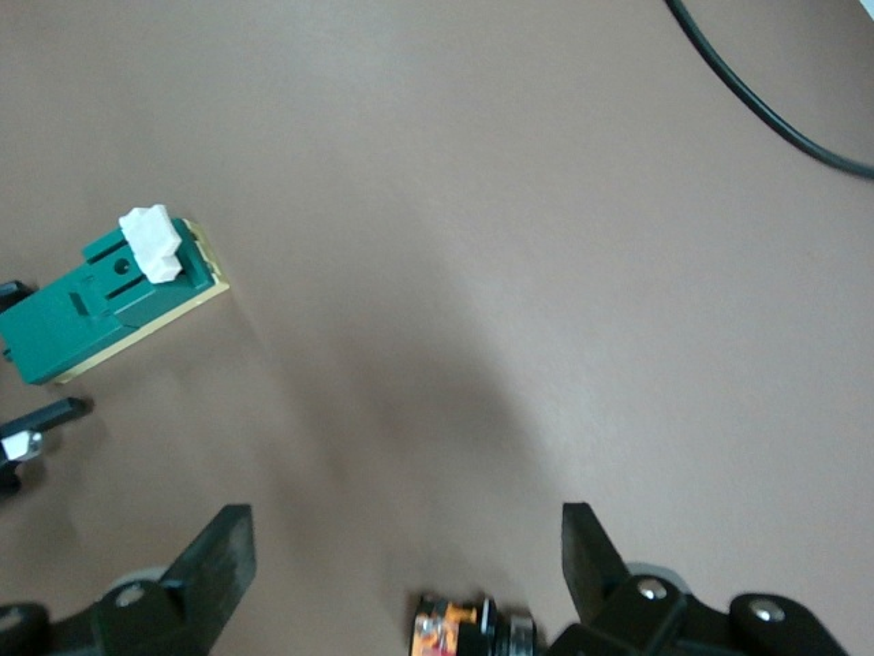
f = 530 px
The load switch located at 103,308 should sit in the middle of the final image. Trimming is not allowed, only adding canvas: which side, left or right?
left
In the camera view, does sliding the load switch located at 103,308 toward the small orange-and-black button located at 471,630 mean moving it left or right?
right
